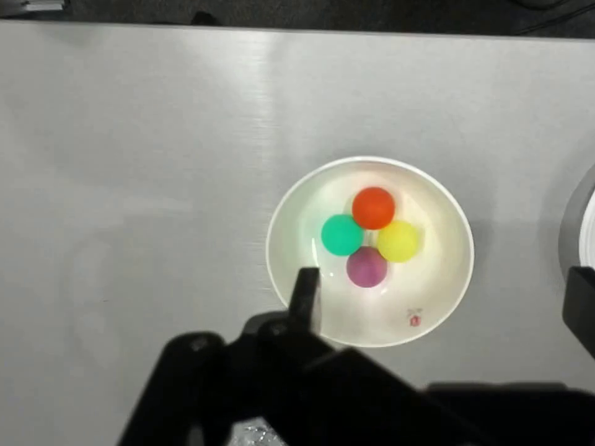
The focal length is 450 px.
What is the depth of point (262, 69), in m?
0.42
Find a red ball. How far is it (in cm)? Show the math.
Position in the image: (374, 208)
Endpoints: (351, 208), (395, 208)
Apparent size = 395 - 351 = 44 px
Physical size ≈ 3.9 cm
Distance = focal length · physical size / apparent size = 450 · 3.9 / 44 = 39.9 cm
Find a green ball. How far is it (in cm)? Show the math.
Position in the image: (342, 235)
Endpoints: (327, 219), (354, 251)
Apparent size = √((354 - 327)² + (251 - 219)²) = 42 px
Physical size ≈ 3.9 cm
Distance = focal length · physical size / apparent size = 450 · 3.9 / 42 = 41.8 cm
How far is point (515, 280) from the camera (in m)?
0.47
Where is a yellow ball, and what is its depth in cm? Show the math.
Position in the image: (398, 241)
Endpoints: (381, 254), (418, 228)
Apparent size = √((418 - 381)² + (254 - 228)²) = 45 px
Physical size ≈ 4.2 cm
Distance = focal length · physical size / apparent size = 450 · 4.2 / 45 = 42.0 cm
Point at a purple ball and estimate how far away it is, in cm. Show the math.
Position in the image: (367, 267)
Endpoints: (353, 253), (379, 283)
Apparent size = √((379 - 353)² + (283 - 253)²) = 40 px
Physical size ≈ 3.8 cm
Distance = focal length · physical size / apparent size = 450 · 3.8 / 40 = 42.8 cm
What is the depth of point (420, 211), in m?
0.43
